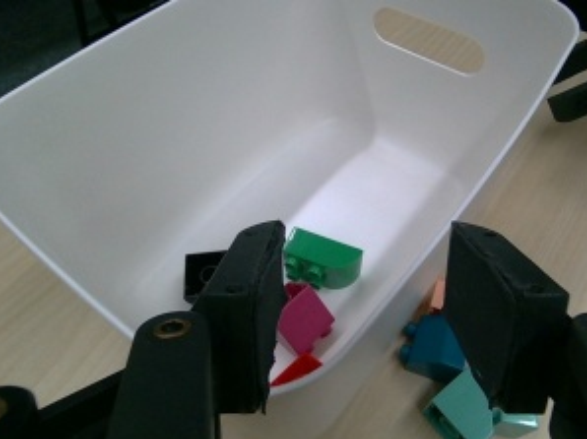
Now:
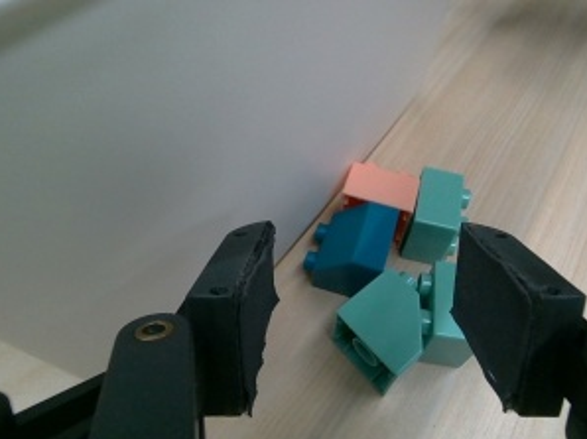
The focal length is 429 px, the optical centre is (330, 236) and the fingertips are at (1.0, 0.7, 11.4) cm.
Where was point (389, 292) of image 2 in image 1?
[468, 386]
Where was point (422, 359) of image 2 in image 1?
[489, 432]
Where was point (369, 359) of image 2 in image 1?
[452, 433]
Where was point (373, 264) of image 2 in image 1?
[457, 365]
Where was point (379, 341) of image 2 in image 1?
[462, 423]
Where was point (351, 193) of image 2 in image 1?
[436, 306]
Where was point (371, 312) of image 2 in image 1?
[455, 400]
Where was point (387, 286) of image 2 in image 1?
[466, 381]
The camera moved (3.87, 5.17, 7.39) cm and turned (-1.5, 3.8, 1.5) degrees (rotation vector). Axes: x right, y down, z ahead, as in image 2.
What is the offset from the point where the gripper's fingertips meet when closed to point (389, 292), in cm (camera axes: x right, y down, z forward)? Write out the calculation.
Same point in image 1: (468, 386)
Lens distortion: small
With the camera's turn undone = (468, 386) rotated by (1.5, -3.8, -1.5) degrees = (440, 368)
Shift in y = 368 − 292 = 76 px
Pixels from centre = 368 − 236 = 132 px
Depth = (focal length × move down − pixels from centre × move ahead) / shift = (429 × 5.17 − 132 × 7.39) / 76 = (2217.93 − 975.48) / 76 = 1242.45 / 76 = 16.3 cm
Right of the camera = (x − centre x) × depth / focal length = (389 − 330) × 16.3 / 429 = 2.2 cm
Down from the camera = (y − centre y) × depth / focal length = (292 − 236) × 16.3 / 429 = 2.1 cm
From the fingertips = (right, down, depth) − fingertips = (2.2, 2.1, 16.3) − (1.0, 0.7, 11.4) = (1.2, 1.4, 4.9) cm
If I closed now, would that point be between the fingertips? no
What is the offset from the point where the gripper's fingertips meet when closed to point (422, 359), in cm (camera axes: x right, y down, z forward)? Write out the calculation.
Same point in image 1: (489, 432)
Lens distortion: small
With the camera's turn undone = (489, 432) rotated by (1.5, -3.8, -1.5) degrees = (461, 411)
Shift in y = 411 − 359 = 52 px
Pixels from centre = 411 − 236 = 175 px
Depth = (focal length × move down − pixels from centre × move ahead) / shift = (429 × 5.17 − 175 × 7.39) / 52 = (2217.93 − 1293.25) / 52 = 924.68 / 52 = 17.8 cm
Right of the camera = (x − centre x) × depth / focal length = (422 − 330) × 17.8 / 429 = 3.8 cm
Down from the camera = (y − centre y) × depth / focal length = (359 − 236) × 17.8 / 429 = 5.1 cm
From the fingertips = (right, down, depth) − fingertips = (3.8, 5.1, 17.8) − (1.0, 0.7, 11.4) = (2.8, 4.4, 6.4) cm
If I closed now, would that point be between the fingertips? no
